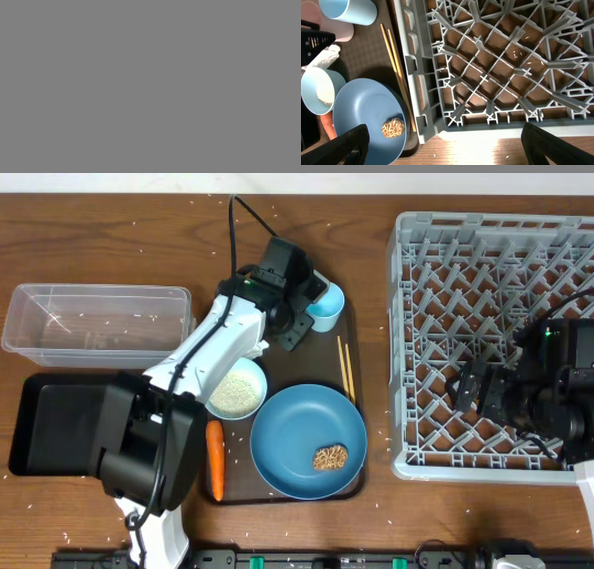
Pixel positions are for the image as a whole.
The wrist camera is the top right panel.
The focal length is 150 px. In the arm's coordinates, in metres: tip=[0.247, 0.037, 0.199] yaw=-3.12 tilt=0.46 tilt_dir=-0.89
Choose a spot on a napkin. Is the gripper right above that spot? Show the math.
Napkin: pixel (326, 55)
Going straight down, the gripper lands at: (476, 93)
Gap right in the picture ≈ -0.376 m
Gap up in the picture ≈ 0.079 m
Picture right, in the arm's axes = (cos(yaw), sin(yaw)) = (cos(-3.12), sin(-3.12)) = (-1.000, -0.022)
Picture up, in the arm's axes = (-sin(yaw), cos(yaw)) = (0.022, -1.000)
Move = gap right × picture right + gap up × picture up = -0.376 × (-1.000, -0.022) + 0.079 × (0.022, -1.000) = (0.378, -0.071) m
New position = tip + move = (0.247, 0.037) + (0.378, -0.071) = (0.625, -0.034) m
Length of the move = √(0.378² + (-0.071)²) = 0.385 m
Lined up (within 0.02 m)? 0.385 ≥ 0.02, so no
